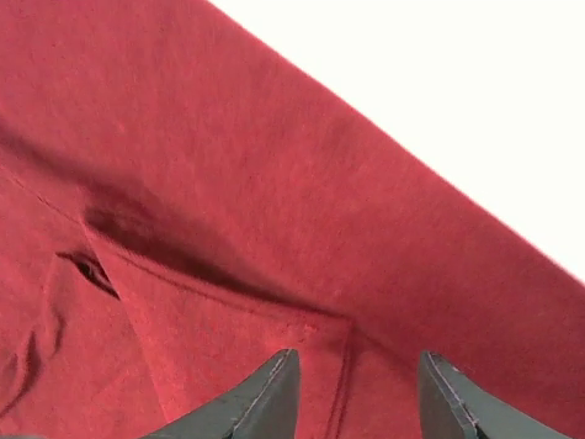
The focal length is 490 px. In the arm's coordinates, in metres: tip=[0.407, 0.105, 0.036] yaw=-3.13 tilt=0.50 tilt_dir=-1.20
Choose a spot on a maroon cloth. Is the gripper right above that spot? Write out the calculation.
Maroon cloth: at (148, 149)
Where the gripper would land: (372, 322)
Error right in the picture ≈ -0.079 m
Error up in the picture ≈ 0.060 m
Picture right, in the arm's axes = (cos(yaw), sin(yaw)) = (cos(-3.13), sin(-3.13)) = (-1.000, -0.012)
Picture up, in the arm's axes = (-sin(yaw), cos(yaw)) = (0.012, -1.000)
Move = error right * picture right + error up * picture up = -0.079 * (-1.000, -0.012) + 0.060 * (0.012, -1.000) = (0.080, -0.059) m
Goal = tip + move = (0.407, 0.105) + (0.080, -0.059) = (0.487, 0.046) m
Length of the move = sqrt(0.080^2 + (-0.059)^2) = 0.099 m
Lined up (within 0.02 m)? 0.099 >= 0.02, so no
